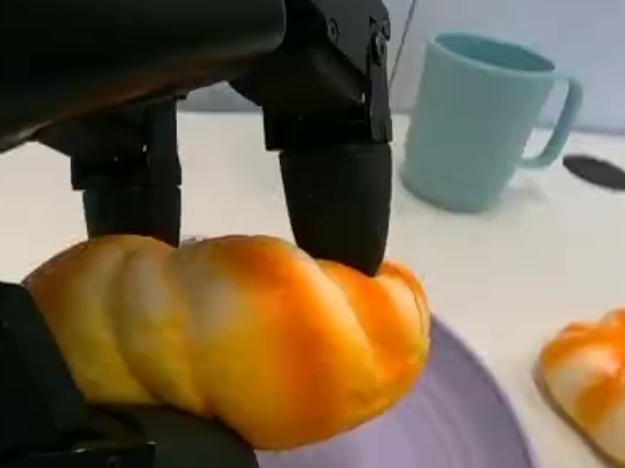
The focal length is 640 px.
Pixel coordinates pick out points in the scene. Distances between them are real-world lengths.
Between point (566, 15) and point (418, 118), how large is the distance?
0.655 feet

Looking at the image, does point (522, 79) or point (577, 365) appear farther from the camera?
point (522, 79)

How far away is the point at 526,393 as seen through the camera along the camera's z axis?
0.921ft

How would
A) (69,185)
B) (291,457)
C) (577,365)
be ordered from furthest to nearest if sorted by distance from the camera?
(69,185)
(577,365)
(291,457)

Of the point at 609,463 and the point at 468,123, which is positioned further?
the point at 468,123

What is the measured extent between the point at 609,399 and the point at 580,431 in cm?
2.4

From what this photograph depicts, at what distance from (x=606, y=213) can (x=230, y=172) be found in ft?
0.876

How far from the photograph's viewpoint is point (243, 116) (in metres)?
0.474

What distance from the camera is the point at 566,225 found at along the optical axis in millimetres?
423

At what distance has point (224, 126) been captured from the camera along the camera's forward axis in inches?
17.82

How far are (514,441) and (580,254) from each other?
20.2 cm

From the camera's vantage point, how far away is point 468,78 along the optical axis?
358 mm

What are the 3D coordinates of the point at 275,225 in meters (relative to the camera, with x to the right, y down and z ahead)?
(-0.021, -0.005, 0.354)

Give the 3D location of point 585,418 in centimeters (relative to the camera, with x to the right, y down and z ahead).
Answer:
(10.9, 7.4, 25.8)

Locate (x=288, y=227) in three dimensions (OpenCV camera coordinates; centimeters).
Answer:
(-1.4, -0.4, 35.5)

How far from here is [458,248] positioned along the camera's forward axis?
0.371 meters

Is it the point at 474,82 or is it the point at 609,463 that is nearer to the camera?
the point at 609,463

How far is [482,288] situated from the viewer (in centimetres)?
34.2

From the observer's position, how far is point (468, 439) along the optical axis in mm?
238

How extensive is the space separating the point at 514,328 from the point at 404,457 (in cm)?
11.2

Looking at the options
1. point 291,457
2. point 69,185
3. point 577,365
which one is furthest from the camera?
point 69,185

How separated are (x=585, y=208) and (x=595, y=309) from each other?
0.129 m

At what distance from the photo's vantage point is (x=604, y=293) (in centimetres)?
36.1
